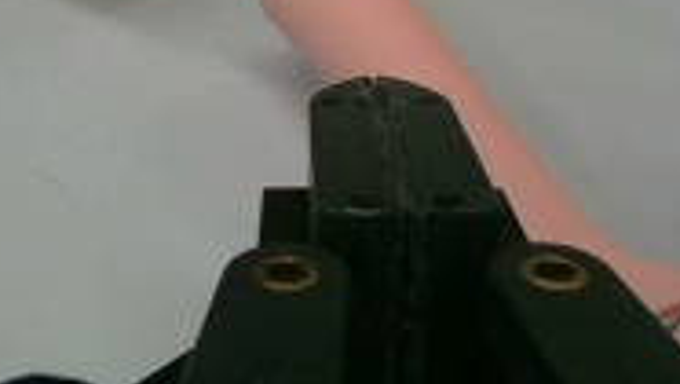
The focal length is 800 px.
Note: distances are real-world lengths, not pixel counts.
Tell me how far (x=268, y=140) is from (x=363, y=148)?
111 millimetres

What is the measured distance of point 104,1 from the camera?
224 mm

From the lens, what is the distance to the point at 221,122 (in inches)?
7.92

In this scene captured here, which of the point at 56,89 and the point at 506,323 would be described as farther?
the point at 56,89

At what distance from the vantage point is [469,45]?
0.208m

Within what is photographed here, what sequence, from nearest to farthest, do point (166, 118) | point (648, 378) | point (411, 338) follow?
point (648, 378) → point (411, 338) → point (166, 118)

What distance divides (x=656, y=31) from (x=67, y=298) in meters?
0.160

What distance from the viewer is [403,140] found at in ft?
0.298

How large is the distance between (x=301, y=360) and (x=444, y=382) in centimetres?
2.4

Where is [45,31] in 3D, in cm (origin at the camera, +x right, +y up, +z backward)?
(-8.4, 4.6, -22.0)

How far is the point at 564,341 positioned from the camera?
63 mm

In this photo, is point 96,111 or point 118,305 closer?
point 118,305

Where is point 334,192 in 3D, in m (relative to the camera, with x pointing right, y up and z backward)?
(-0.001, 0.000, -0.081)

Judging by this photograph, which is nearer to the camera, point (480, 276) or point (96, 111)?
point (480, 276)

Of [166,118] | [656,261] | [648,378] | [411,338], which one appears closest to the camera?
[648,378]

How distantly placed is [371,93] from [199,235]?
9.2 cm

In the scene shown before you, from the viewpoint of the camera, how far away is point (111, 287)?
0.598 ft

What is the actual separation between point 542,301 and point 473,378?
0.015m

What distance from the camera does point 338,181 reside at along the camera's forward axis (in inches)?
3.27

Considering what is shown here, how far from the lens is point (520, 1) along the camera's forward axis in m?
0.214

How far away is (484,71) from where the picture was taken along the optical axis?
8.04 inches

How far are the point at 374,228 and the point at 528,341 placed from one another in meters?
0.020

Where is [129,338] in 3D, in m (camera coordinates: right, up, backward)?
(-0.046, -0.032, -0.177)
